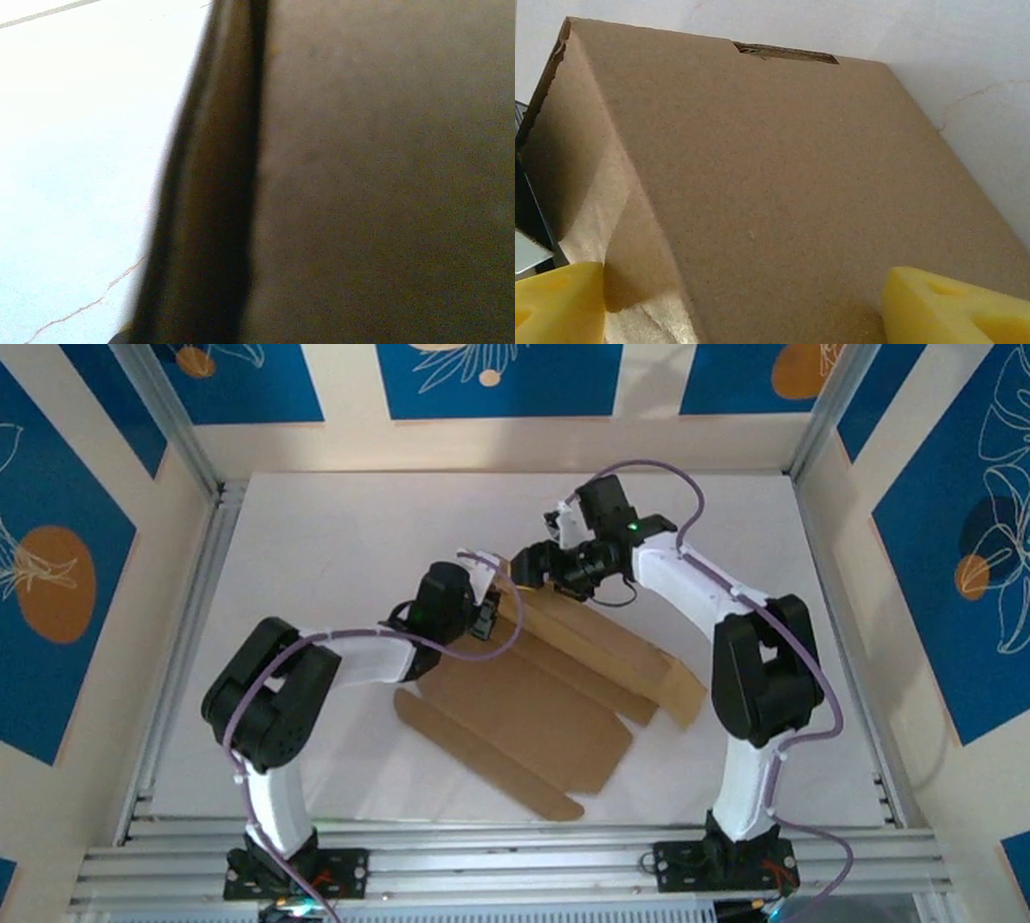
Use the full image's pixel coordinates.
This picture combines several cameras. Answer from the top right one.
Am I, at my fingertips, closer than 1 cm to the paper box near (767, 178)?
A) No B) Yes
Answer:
A
